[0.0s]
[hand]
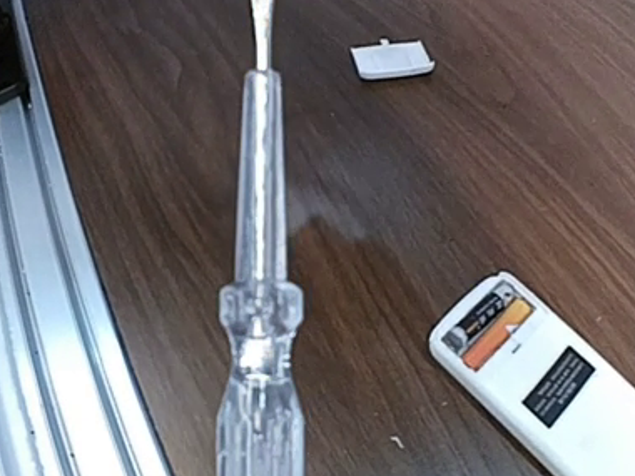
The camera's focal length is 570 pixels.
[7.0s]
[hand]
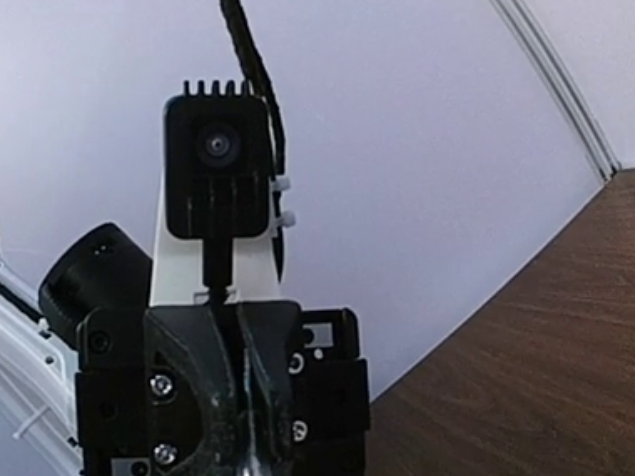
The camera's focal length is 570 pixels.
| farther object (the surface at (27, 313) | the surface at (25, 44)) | The surface at (25, 44) |
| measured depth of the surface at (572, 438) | 398 millimetres |
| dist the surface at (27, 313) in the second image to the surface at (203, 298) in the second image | 207 millimetres |
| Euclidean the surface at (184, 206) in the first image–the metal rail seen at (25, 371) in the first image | 124 millimetres |
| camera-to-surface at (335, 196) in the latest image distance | 712 millimetres |
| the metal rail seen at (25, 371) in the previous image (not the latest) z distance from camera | 254 millimetres |
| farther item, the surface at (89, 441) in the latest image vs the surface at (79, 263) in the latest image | The surface at (79, 263) in the latest image |
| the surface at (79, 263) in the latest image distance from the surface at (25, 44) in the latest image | 495 millimetres |
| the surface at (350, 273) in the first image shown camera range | 280 millimetres |
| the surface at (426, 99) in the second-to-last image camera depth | 344 millimetres |
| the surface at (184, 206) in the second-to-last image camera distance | 307 millimetres |
